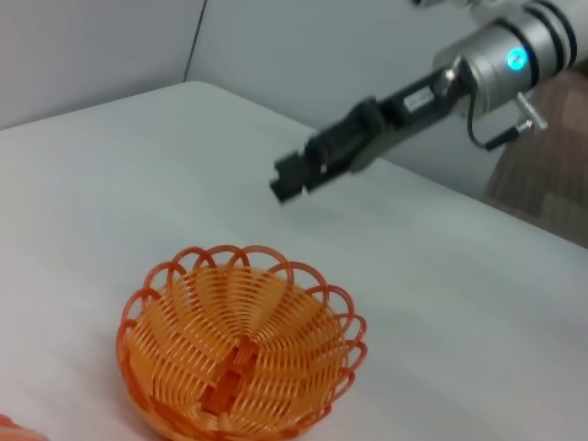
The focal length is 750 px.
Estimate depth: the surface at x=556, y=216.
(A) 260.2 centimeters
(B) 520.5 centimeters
(A)
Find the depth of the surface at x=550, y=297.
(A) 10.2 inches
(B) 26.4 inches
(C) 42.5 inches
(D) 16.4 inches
(B)
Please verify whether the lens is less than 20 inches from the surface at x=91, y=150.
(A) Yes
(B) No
(B)
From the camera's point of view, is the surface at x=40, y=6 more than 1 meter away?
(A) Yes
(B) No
(B)
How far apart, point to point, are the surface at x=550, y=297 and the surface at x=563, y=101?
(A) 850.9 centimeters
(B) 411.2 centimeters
(B)
